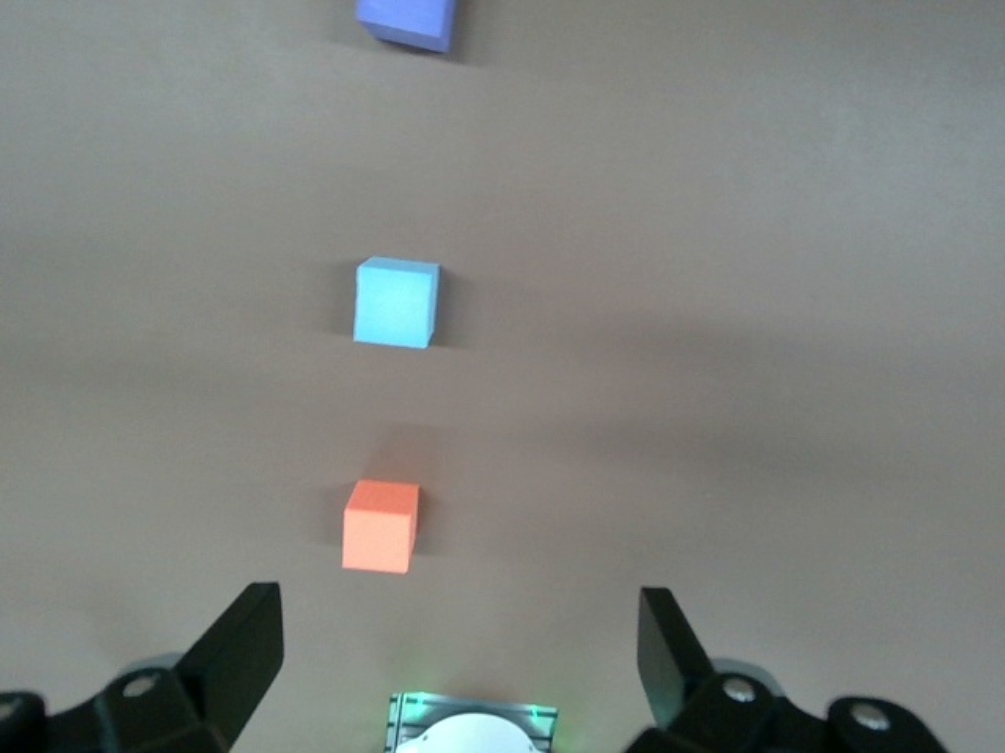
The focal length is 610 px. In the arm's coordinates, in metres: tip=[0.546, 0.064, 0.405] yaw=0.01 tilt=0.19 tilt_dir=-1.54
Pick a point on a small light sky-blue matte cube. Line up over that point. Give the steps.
Small light sky-blue matte cube: pixel (396, 289)
Going straight down, the gripper lands at: (486, 310)
Error right in the image ≈ -0.071 m
Error up in the image ≈ 0.029 m
Image right, in the arm's axes = (cos(yaw), sin(yaw)) = (cos(0.01), sin(0.01)) = (1.000, 0.010)
Image up, in the arm's axes = (-sin(yaw), cos(yaw)) = (-0.010, 1.000)
Move = error right × image right + error up × image up = -0.071 × (1.000, 0.010) + 0.029 × (-0.010, 1.000) = (-0.071, 0.028) m
Target = tip + move = (0.546, 0.064) + (-0.071, 0.028) = (0.475, 0.092) m
Length of the move = √((-0.071)² + 0.028²) = 0.076 m
Lined up before the move (within 0.02 m)? 0.076 ≥ 0.02, so no
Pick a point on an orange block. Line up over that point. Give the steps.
Orange block: pixel (382, 510)
Going straight down, the gripper lands at: (486, 310)
Error right in the image ≈ -0.100 m
Error up in the image ≈ -0.176 m
Image right, in the arm's axes = (cos(yaw), sin(yaw)) = (cos(0.01), sin(0.01)) = (1.000, 0.010)
Image up, in the arm's axes = (-sin(yaw), cos(yaw)) = (-0.010, 1.000)
Move = error right × image right + error up × image up = -0.100 × (1.000, 0.010) + (-0.176) × (-0.010, 1.000) = (-0.098, -0.177) m
Target = tip + move = (0.546, 0.064) + (-0.098, -0.177) = (0.448, -0.113) m
Length of the move = √((-0.098)² + (-0.177)²) = 0.202 m
Lined up before the move (within 0.02 m)? 0.202 ≥ 0.02, so no
